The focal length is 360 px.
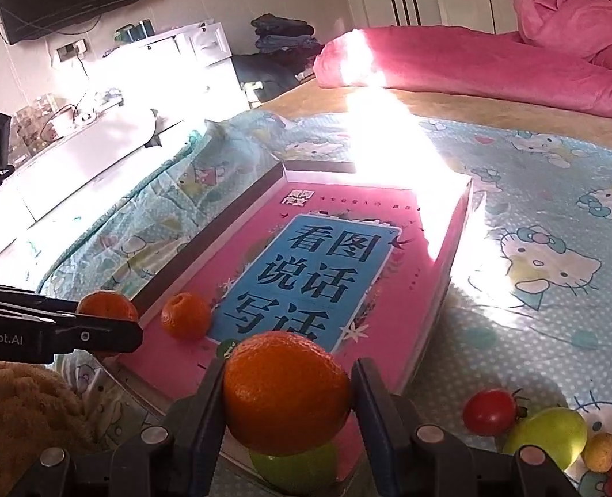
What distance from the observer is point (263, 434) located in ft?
0.297

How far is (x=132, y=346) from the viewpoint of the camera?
0.571 ft

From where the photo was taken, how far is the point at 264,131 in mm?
574

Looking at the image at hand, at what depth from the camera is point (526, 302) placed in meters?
0.221

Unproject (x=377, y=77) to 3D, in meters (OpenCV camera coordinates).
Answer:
(0.170, -0.407, 0.760)

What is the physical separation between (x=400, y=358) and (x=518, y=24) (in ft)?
3.510

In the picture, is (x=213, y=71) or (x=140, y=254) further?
(x=213, y=71)

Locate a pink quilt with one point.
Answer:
(585, 75)

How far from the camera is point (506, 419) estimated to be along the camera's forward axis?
149mm

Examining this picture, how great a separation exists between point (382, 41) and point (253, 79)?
3.324 feet

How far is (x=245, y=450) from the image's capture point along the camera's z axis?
0.182 meters

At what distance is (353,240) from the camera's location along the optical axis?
1.033 ft

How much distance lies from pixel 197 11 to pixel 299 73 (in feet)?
2.328

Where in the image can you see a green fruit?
(548,435)

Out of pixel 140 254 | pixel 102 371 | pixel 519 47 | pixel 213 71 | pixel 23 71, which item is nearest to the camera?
pixel 102 371

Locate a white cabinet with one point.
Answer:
[96, 160]

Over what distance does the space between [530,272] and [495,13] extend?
2.553 metres

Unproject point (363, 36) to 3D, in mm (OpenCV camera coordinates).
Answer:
(159, -577, 827)

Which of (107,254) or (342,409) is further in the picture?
(107,254)

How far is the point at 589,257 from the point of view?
23.7 cm
